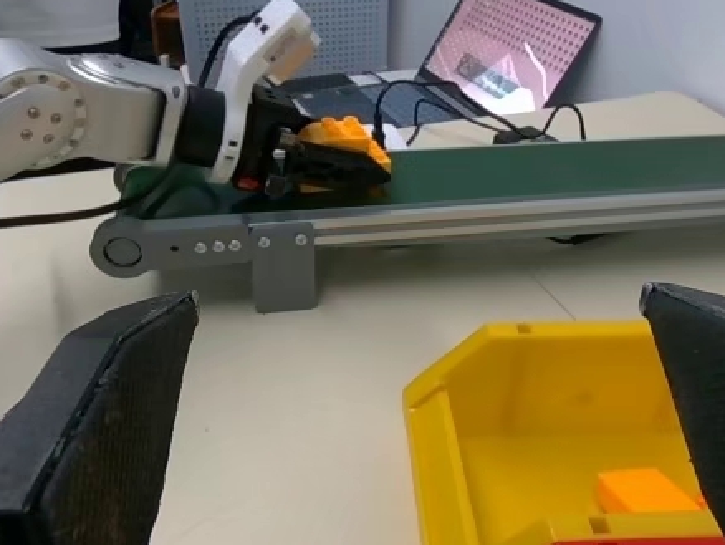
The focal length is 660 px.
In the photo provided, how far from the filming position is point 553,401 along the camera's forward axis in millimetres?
344

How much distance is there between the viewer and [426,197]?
447mm

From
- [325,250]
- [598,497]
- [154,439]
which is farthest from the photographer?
[325,250]

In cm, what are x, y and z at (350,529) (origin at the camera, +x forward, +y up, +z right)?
(32.8, -12.8, -0.6)

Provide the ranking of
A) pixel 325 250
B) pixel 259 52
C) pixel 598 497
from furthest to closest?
pixel 325 250, pixel 259 52, pixel 598 497

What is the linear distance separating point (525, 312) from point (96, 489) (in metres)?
0.424

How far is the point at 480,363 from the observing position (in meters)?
0.329

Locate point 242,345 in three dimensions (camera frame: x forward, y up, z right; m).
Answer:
(0.429, -0.048, -0.079)

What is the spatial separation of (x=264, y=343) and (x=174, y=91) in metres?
0.169

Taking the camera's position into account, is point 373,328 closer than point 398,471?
No

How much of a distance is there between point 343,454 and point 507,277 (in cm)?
20.6

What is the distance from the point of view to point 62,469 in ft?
0.198

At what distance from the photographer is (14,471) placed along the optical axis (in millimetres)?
59

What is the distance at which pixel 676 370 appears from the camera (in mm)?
95

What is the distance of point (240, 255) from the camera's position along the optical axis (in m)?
0.418

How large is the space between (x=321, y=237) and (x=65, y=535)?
1.217 feet

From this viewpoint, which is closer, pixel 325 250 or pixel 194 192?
pixel 194 192

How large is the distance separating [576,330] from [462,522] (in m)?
0.112

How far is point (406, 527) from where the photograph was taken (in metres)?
0.329

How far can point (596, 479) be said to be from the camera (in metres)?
0.322

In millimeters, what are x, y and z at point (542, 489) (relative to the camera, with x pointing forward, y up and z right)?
(334, -110, 91)

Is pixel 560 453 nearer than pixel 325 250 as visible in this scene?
Yes

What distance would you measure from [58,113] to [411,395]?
243 mm
